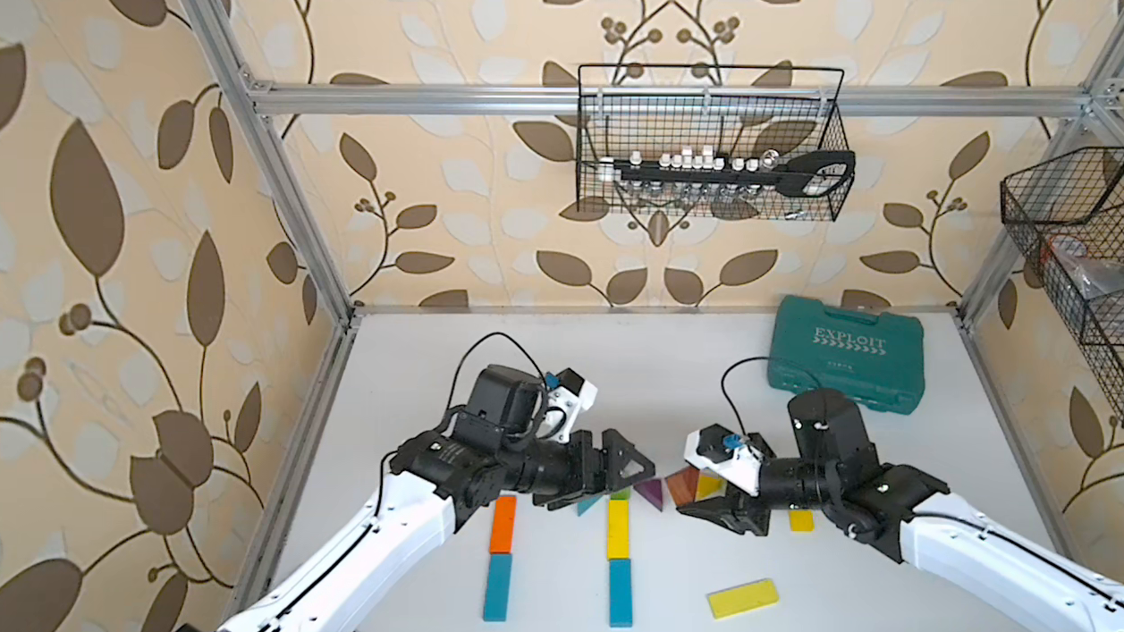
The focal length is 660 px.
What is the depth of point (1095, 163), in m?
0.940
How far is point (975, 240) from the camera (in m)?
1.140
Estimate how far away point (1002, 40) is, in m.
0.883
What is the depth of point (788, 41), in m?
0.883
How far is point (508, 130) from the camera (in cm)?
99.0
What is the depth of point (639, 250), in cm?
115.9
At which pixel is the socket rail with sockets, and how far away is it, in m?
(695, 172), 0.836 m
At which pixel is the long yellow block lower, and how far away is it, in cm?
(746, 597), 89.1 cm
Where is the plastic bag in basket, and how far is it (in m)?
(1115, 301), 0.712 m
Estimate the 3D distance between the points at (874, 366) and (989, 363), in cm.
29.7
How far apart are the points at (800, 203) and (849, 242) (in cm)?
28.8
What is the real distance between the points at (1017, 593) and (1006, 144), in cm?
77.8
